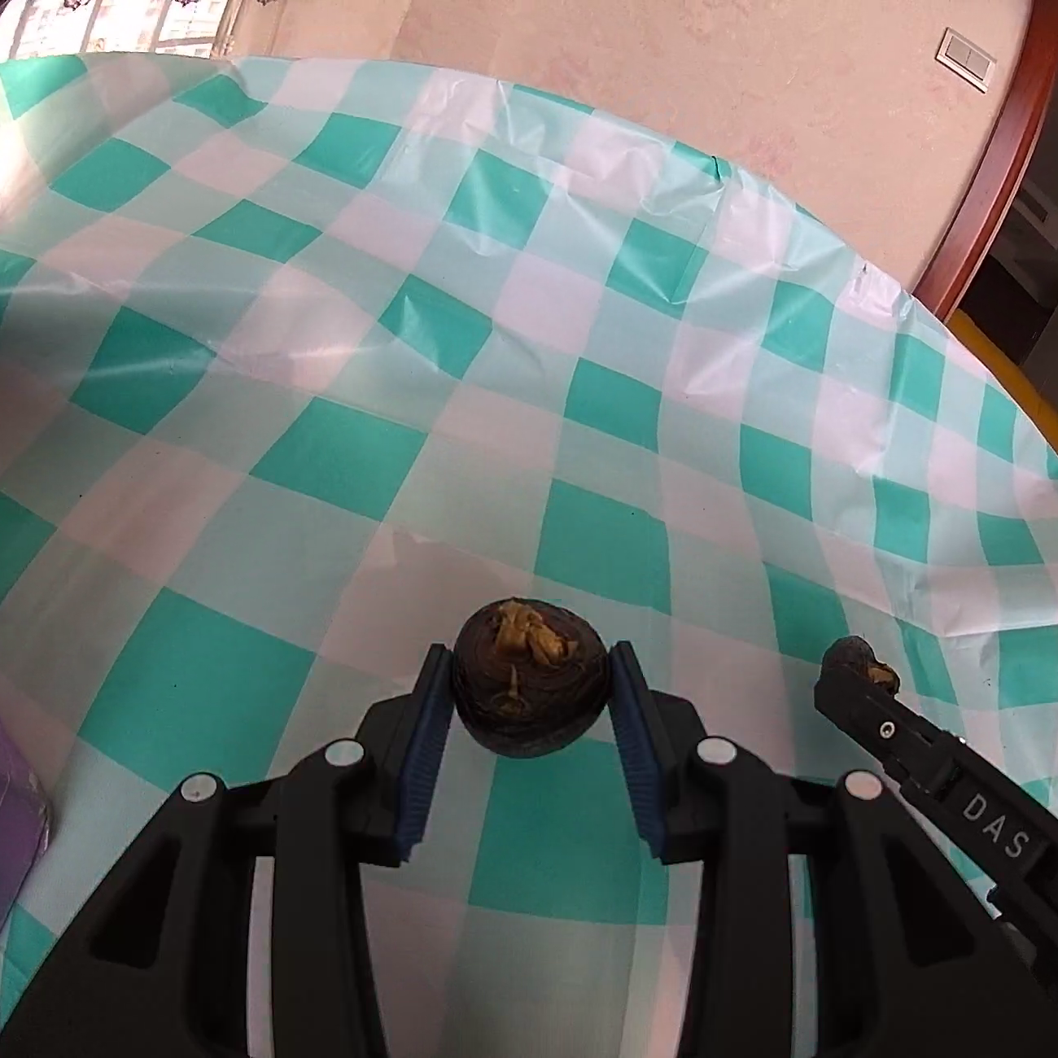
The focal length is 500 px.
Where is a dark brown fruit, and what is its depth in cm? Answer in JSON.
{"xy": [530, 679], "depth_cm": 10.8}
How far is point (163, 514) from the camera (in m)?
0.140
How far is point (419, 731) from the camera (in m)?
0.085
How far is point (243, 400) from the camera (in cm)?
19.0
